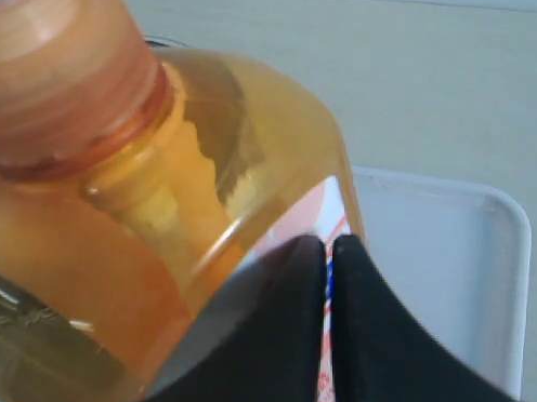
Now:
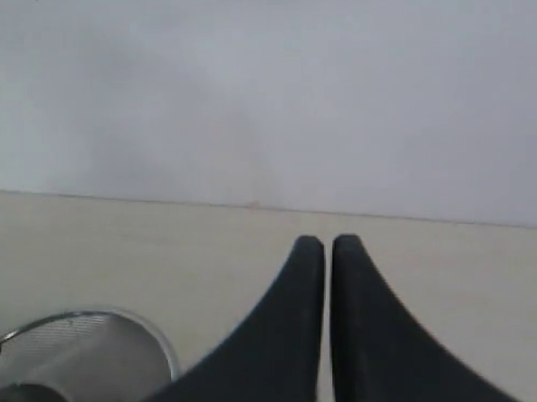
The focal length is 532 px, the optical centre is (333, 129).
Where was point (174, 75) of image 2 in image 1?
out of view
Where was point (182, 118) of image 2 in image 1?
out of view
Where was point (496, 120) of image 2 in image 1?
out of view
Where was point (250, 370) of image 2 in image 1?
on the gripper
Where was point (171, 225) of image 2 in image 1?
[222, 4]
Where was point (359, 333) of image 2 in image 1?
on the gripper
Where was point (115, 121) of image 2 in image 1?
out of view
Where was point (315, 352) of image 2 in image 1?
on the gripper
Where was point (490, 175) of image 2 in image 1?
out of view
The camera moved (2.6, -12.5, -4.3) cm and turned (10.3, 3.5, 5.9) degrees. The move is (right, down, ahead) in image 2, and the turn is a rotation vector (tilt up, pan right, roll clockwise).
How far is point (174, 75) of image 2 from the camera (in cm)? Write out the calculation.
Same point in image 1: out of view, so can't triangulate
Estimated depth ≈ 49.9 cm
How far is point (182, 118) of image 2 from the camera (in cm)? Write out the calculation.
Same point in image 1: out of view, so can't triangulate
Estimated depth ≈ 53.6 cm
